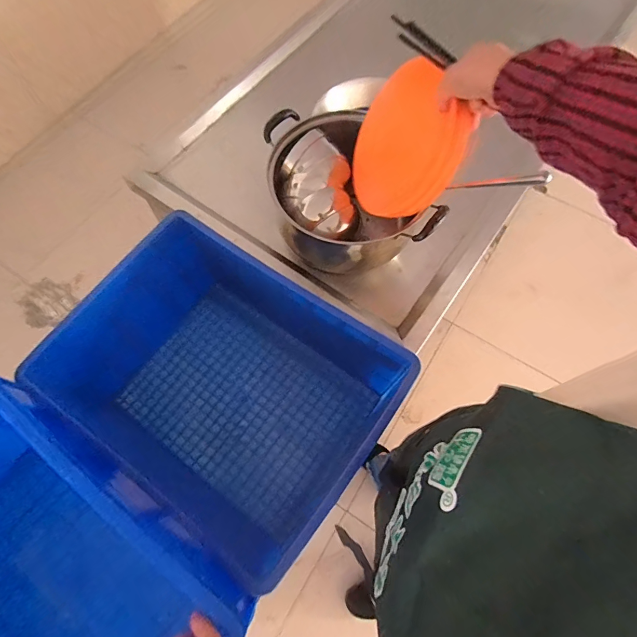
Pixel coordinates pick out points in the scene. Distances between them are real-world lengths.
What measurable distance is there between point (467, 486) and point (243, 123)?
92.9cm

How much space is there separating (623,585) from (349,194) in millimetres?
646

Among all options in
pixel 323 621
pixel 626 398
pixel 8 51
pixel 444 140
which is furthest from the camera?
pixel 8 51

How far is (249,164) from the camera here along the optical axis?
3.198 feet

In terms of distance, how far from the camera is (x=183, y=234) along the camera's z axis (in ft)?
2.851

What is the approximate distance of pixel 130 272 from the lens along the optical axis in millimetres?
842

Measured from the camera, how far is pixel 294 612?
120.6 cm

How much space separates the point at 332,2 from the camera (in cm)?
118.4

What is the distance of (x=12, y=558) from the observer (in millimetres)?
775

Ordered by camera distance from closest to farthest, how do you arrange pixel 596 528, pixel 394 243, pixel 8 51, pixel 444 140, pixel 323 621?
pixel 596 528 < pixel 444 140 < pixel 394 243 < pixel 323 621 < pixel 8 51

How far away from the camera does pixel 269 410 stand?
3.034 feet

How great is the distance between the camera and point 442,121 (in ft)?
1.793

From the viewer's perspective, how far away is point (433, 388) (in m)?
1.482

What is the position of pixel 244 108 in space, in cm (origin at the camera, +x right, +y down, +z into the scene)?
(-17.8, -49.5, 93.2)

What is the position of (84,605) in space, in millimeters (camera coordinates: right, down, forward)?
(-472, 578, 762)

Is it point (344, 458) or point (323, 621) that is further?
point (323, 621)

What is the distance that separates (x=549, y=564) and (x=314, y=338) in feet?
2.448

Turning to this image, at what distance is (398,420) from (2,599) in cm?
117.3

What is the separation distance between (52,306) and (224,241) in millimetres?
1320

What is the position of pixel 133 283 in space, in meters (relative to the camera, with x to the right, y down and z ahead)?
(-0.412, -0.076, 0.856)

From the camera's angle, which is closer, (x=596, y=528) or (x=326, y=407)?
(x=596, y=528)

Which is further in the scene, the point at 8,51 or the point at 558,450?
the point at 8,51

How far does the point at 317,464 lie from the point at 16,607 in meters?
0.646
